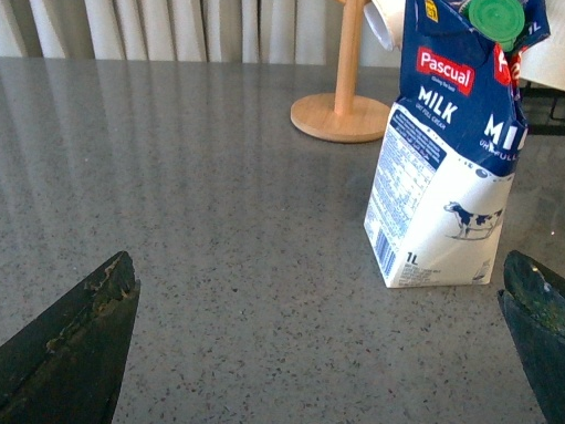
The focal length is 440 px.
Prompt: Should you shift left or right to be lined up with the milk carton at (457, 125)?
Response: Right, I think.

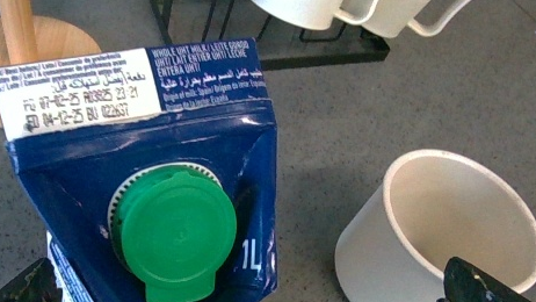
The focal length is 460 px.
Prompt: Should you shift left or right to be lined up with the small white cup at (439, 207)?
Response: Right, I think.

